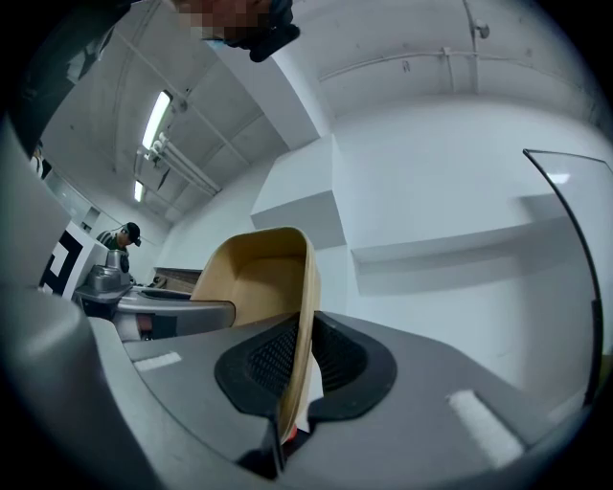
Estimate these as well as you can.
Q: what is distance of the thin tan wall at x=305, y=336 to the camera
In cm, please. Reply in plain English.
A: 9.2 cm, roughly.
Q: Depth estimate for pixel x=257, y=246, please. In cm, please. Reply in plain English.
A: 15.4 cm.
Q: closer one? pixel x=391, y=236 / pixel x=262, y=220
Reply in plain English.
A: I'd say pixel x=391, y=236.
